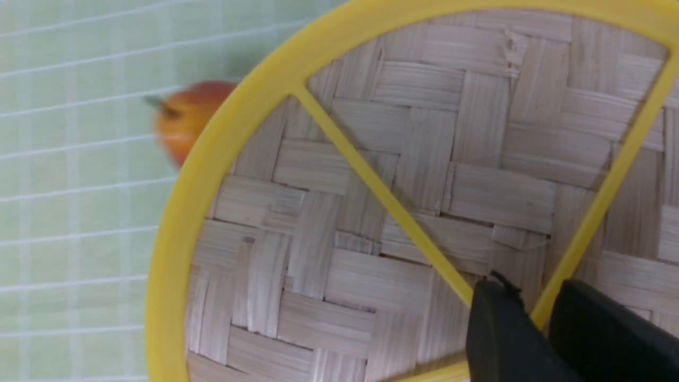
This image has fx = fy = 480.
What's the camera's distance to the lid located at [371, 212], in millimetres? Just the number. 137
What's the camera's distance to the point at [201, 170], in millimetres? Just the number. 146
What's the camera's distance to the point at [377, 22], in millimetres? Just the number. 141
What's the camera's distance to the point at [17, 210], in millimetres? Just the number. 424
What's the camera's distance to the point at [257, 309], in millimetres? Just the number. 141
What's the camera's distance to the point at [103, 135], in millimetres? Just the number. 424
